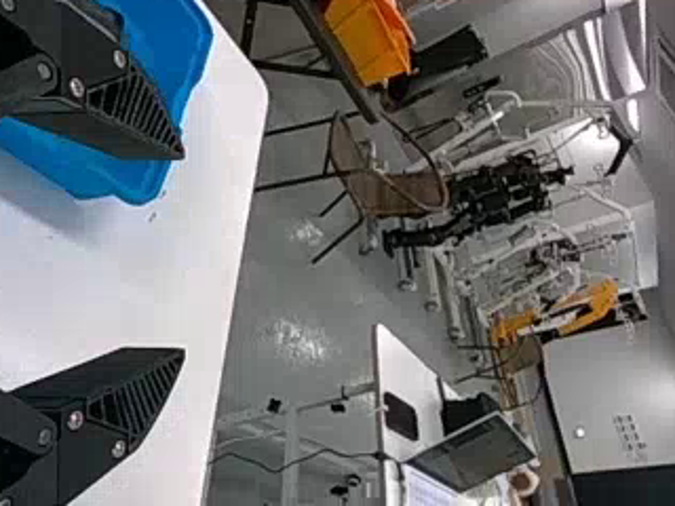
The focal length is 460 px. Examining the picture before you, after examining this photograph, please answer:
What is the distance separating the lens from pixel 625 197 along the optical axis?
6110 millimetres

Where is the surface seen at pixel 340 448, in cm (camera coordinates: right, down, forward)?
(1.4, 90.7, 212.4)

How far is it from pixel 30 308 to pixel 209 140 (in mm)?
353

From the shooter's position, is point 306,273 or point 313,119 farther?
point 313,119

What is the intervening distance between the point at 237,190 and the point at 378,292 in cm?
256.6

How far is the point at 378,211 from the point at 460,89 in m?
3.494

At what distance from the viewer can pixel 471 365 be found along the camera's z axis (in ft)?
15.674

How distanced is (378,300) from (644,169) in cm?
499.2

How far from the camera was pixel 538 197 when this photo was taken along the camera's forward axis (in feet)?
10.182

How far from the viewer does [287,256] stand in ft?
7.472

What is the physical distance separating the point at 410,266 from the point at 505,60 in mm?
2744

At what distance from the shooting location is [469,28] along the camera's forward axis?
16.083ft

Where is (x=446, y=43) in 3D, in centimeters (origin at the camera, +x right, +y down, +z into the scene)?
(117.5, -227.6, 492.7)

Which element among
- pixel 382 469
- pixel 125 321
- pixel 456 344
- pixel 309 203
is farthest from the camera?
pixel 456 344

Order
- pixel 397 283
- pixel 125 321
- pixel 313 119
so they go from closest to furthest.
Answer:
pixel 125 321 < pixel 313 119 < pixel 397 283

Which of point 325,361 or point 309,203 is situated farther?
point 309,203

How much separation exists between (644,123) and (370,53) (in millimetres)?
5459

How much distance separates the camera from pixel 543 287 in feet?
16.554

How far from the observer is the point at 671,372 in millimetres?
7202

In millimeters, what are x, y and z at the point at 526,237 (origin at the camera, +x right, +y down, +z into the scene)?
(2065, -173, 5000)

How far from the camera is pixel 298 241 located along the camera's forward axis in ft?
7.960

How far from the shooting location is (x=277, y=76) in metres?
2.765

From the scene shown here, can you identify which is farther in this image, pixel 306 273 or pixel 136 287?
pixel 306 273
